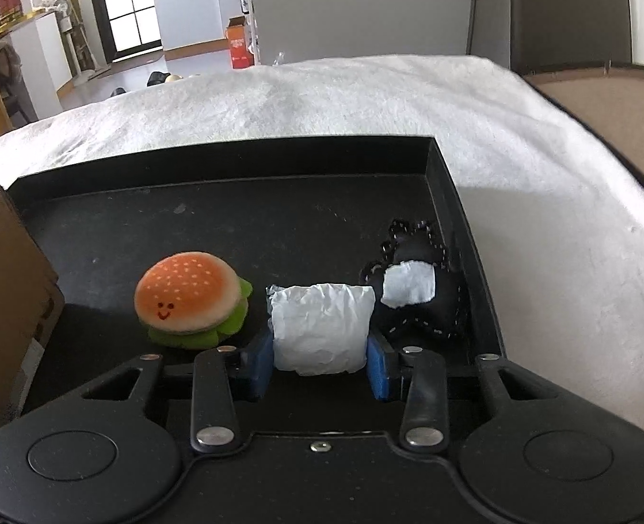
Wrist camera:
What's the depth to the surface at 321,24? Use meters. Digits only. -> 1.162
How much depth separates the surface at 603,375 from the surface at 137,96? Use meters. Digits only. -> 0.319
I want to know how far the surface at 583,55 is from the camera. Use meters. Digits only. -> 0.472
